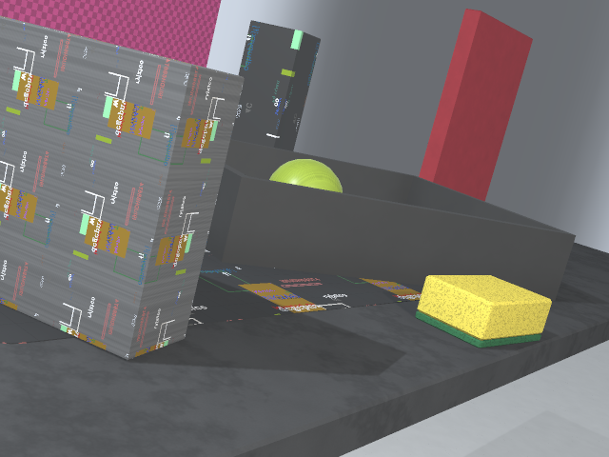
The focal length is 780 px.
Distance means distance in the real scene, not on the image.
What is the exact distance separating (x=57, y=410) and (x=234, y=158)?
64.2 centimetres

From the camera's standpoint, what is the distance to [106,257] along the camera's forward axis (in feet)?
1.341

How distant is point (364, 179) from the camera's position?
1053mm

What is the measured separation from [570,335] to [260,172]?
42.5 centimetres

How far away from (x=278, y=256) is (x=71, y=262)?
288mm

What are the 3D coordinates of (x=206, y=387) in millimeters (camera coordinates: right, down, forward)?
(-51, 82, 403)

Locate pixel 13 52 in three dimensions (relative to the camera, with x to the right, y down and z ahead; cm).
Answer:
(-16.0, -9.7, 42.4)

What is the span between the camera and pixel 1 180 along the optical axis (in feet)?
1.423

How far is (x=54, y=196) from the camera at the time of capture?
0.419 m

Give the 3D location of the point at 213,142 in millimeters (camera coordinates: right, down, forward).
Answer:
(-49, -47, 422)

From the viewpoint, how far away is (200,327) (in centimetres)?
49.1

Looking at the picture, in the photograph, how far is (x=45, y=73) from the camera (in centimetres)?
41.6

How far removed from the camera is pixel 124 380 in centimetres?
38.6

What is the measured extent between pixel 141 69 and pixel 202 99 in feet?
0.112

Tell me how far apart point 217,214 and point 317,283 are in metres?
0.106

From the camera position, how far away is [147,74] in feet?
1.282

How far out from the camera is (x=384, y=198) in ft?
3.533
